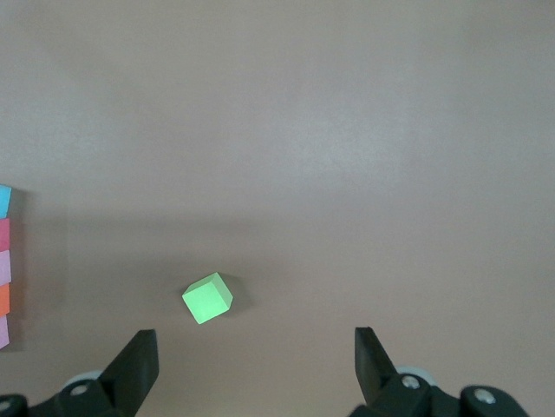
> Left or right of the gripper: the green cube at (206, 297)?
left
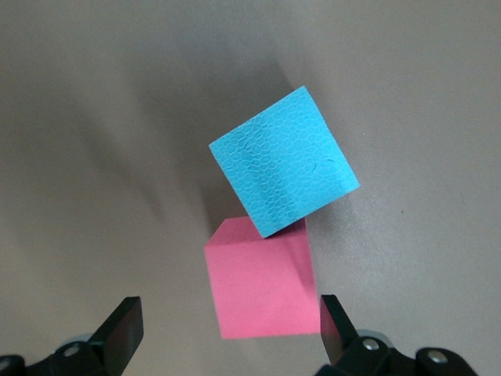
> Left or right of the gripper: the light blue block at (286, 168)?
right
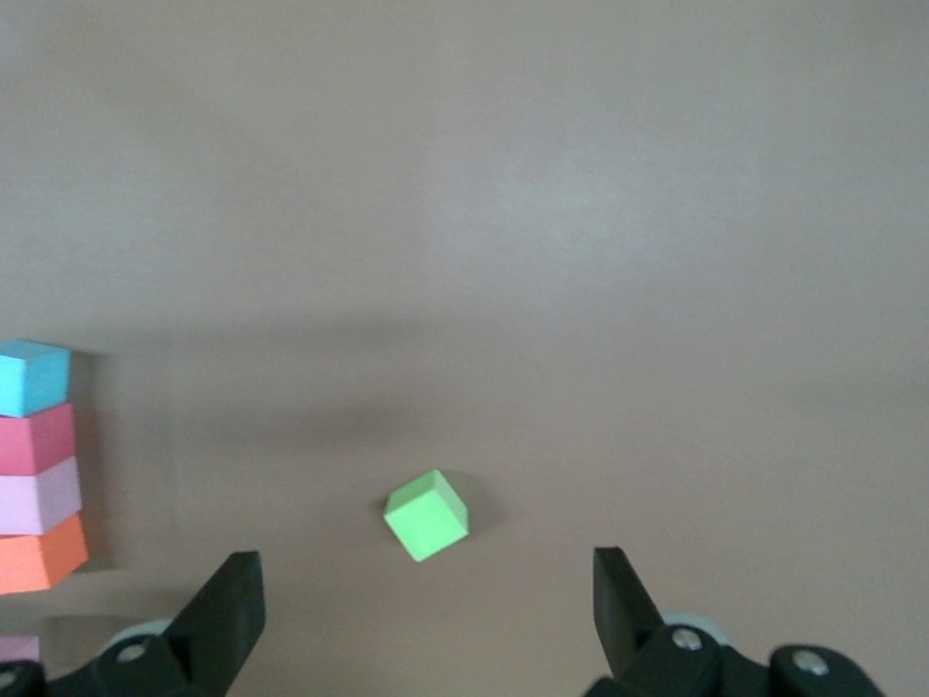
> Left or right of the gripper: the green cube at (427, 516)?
left
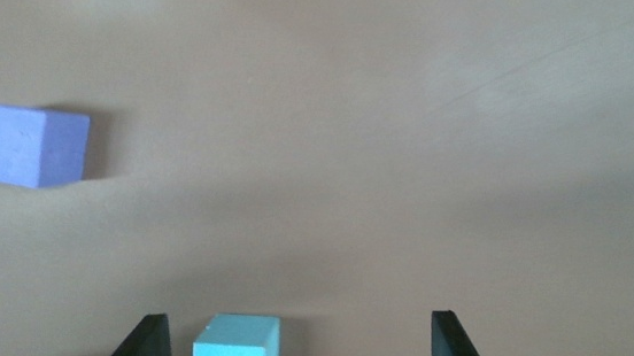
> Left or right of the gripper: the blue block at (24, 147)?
left
